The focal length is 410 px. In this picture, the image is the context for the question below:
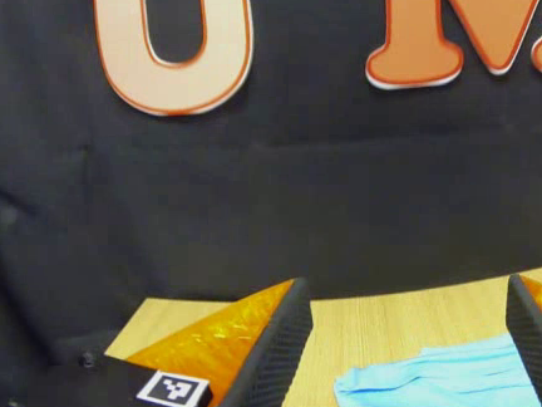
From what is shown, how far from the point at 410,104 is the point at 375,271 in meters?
0.302

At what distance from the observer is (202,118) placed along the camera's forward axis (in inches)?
21.62

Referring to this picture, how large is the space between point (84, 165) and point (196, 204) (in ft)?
0.761

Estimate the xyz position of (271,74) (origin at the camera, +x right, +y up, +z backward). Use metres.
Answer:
(-0.005, 0.183, -0.492)

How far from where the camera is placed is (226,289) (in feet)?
2.289

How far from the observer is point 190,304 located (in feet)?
2.407

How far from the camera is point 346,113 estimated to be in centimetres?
48.5

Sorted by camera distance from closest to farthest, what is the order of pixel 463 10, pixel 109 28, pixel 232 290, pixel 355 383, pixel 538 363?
pixel 538 363
pixel 463 10
pixel 355 383
pixel 109 28
pixel 232 290

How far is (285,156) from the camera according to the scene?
0.536 m

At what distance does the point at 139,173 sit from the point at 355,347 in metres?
0.433

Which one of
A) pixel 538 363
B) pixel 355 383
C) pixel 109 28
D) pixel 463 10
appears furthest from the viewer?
pixel 109 28

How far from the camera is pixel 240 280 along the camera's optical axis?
677mm

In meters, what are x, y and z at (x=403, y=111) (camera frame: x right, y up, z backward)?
(0.162, 0.129, -0.463)

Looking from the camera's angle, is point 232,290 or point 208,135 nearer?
point 208,135

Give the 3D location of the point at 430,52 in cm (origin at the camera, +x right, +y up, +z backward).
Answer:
(18.4, 20.3, -41.4)

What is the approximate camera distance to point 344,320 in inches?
23.96

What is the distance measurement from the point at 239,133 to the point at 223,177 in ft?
0.258

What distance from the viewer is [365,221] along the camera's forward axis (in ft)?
1.834

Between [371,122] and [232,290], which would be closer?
[371,122]

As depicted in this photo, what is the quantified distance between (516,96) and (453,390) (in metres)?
0.434

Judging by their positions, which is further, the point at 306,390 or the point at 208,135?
the point at 208,135

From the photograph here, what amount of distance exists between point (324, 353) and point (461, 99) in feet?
1.449

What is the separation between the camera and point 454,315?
0.543 meters
